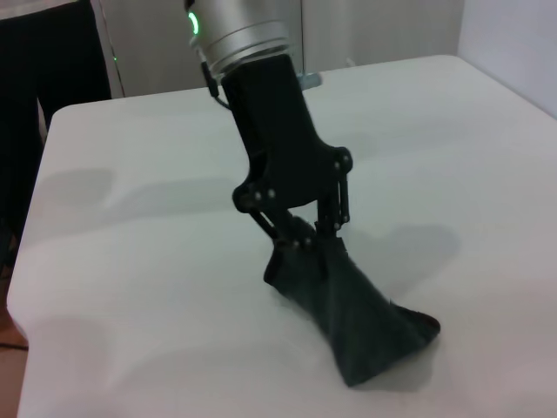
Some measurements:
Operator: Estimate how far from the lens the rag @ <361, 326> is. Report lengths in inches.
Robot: ~13.3 in.
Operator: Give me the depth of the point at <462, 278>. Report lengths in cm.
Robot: ~42.4 cm.
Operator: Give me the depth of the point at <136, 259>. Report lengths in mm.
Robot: ~451 mm.
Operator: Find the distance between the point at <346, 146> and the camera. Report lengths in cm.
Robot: ~59.8 cm.
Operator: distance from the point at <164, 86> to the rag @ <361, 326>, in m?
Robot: ~1.563 m.
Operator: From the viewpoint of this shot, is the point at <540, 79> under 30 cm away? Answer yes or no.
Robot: No.
